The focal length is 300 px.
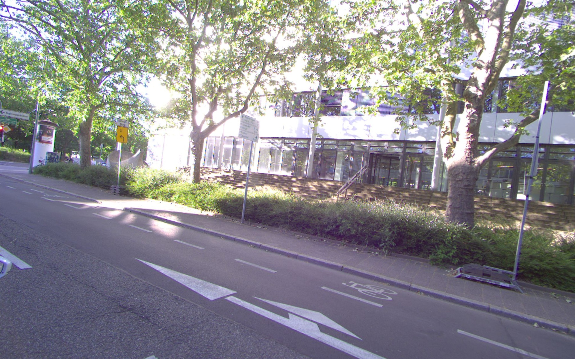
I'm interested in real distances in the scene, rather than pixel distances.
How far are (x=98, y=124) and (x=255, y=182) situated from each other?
11132mm

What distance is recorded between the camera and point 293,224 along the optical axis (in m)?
9.51

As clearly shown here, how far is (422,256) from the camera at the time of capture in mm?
7448

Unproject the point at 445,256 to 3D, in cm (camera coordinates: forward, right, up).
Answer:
(697, 368, -158)

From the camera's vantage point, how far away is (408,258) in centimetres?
749

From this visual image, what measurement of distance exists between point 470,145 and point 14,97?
4923 centimetres

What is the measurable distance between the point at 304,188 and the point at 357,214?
9.28 metres

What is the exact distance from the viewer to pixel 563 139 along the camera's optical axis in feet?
51.9

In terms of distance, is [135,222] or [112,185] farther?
[112,185]

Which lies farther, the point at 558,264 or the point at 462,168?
the point at 462,168

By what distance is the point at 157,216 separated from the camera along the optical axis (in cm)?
986

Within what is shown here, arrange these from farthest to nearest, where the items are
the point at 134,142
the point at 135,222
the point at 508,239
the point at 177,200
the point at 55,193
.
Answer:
the point at 134,142 > the point at 55,193 > the point at 177,200 > the point at 135,222 > the point at 508,239

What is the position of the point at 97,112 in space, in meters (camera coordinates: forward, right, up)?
(19.73, -12.75, 4.82)

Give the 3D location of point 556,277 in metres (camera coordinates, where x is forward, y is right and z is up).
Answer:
(6.13, 5.55, -1.80)

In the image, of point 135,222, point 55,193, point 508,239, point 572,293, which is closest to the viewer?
point 572,293

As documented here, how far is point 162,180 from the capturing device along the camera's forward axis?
45.4 ft

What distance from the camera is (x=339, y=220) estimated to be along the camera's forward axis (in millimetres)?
8651

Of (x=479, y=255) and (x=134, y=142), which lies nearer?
(x=479, y=255)

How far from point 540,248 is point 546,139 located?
13.3 m

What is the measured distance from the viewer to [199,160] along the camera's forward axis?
12.8 meters

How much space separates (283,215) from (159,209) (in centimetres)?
491

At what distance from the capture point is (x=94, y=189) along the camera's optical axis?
15717 mm

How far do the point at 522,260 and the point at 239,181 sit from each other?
637 inches
